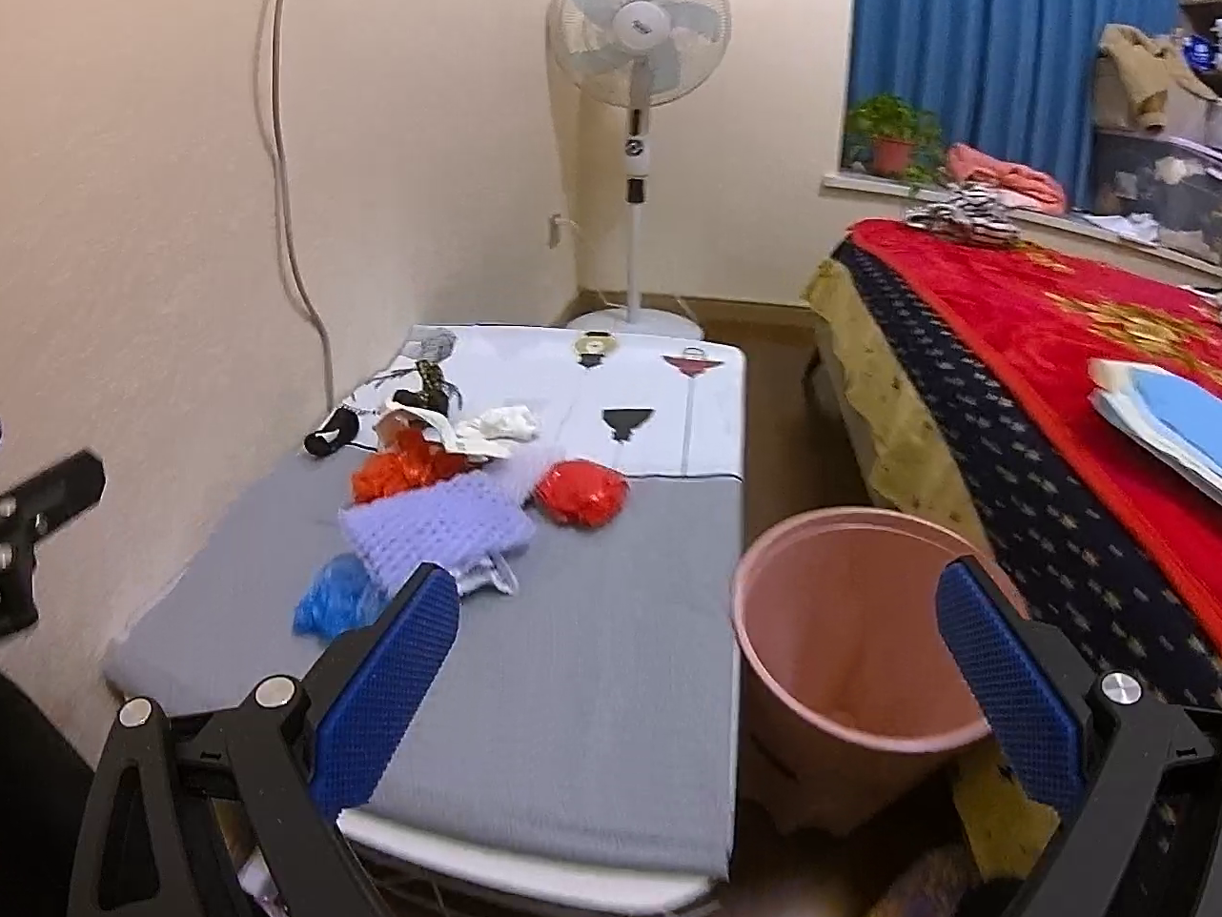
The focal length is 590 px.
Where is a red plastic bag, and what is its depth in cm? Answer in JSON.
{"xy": [577, 494], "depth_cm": 48.4}
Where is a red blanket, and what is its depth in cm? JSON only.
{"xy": [1031, 313], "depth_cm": 66.4}
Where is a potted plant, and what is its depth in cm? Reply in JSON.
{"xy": [899, 128], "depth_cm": 174.5}
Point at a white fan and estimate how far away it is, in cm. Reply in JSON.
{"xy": [640, 25], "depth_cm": 114.8}
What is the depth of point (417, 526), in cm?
38.3
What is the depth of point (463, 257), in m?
0.963
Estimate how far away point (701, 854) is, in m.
0.236
